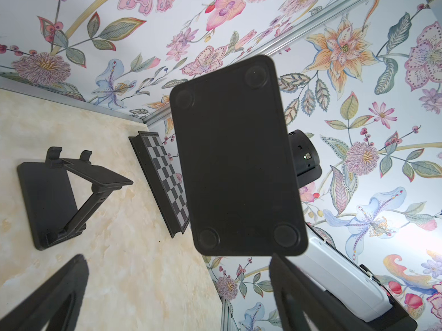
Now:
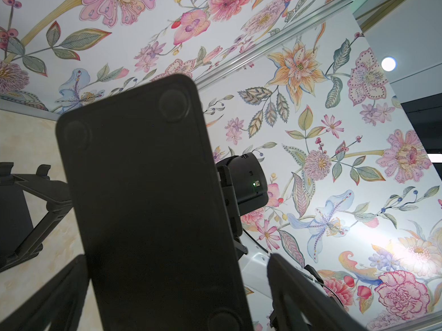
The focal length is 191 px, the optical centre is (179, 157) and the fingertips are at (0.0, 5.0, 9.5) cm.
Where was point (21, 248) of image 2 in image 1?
[69, 225]
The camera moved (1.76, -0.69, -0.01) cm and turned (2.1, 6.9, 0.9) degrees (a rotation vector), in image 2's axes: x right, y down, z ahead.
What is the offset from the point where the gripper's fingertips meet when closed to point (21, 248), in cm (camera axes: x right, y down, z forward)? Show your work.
Match in image 1: (69, 225)
Lens distortion: small
Corrected for the turn = (69, 225) rotated by (-2.1, -6.9, -0.9) degrees = (35, 241)
Parallax in x = 35 - 21 = 14 px
Pixels from centre = 35 - 179 = -144 px
Depth = (focal length · move right - pixels from centre · move ahead) / parallax = (191 · 1.76 - (-144) · (-0.01)) / 14 = (336.16 - 1.44) / 14 = 334.72 / 14 = 23.9 cm
Right of the camera ≈ -19.9 cm
Down from the camera ≈ 10.6 cm
Offset = (right, down, depth) - fingertips = (-19.9, 10.6, 23.9) - (0.0, 5.0, 9.5) = (-19.9, 5.6, 14.4) cm
If I closed now, would that point be between the fingertips? no
